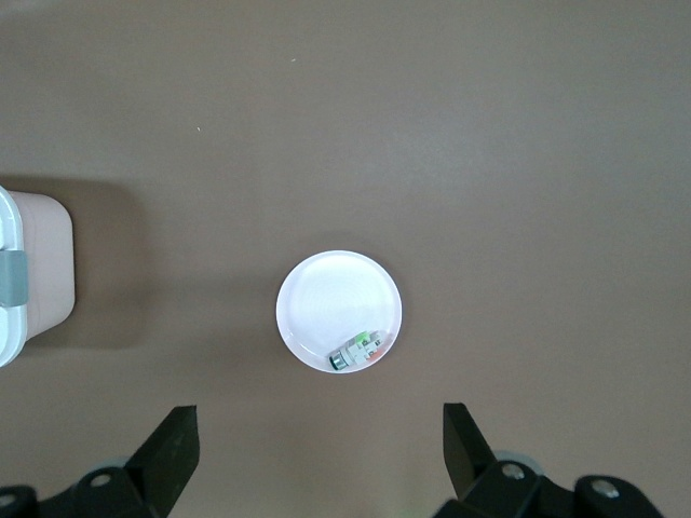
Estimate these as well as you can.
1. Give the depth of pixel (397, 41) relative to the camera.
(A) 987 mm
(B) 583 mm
(B)
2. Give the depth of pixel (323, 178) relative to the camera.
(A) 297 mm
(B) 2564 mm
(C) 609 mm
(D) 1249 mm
(C)
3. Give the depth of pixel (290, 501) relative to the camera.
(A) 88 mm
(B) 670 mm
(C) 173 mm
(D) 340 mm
(B)
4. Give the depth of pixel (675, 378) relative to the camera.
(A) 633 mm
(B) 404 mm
(A)
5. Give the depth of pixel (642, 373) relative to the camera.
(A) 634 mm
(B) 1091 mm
(A)
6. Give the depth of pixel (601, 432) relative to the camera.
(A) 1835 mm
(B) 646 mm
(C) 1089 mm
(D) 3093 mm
(B)
